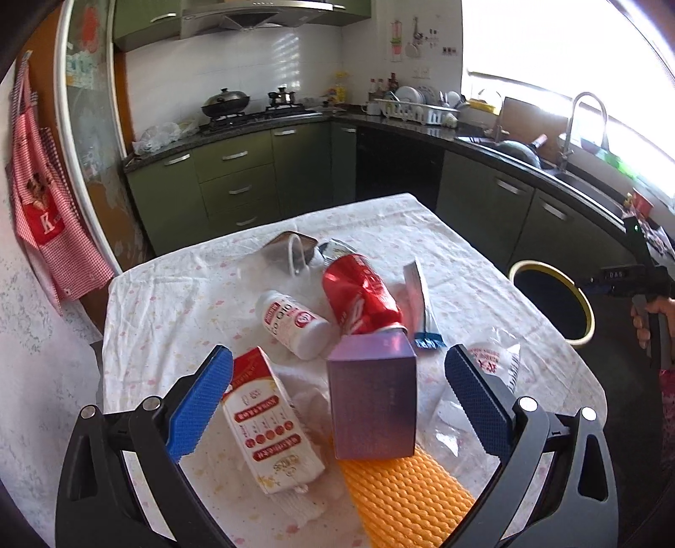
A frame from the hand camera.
Comparing the yellow-rimmed round bin with the white pill bottle, the object at greater depth is the yellow-rimmed round bin.
From the image, the width of the white pill bottle is estimated at four centimetres.
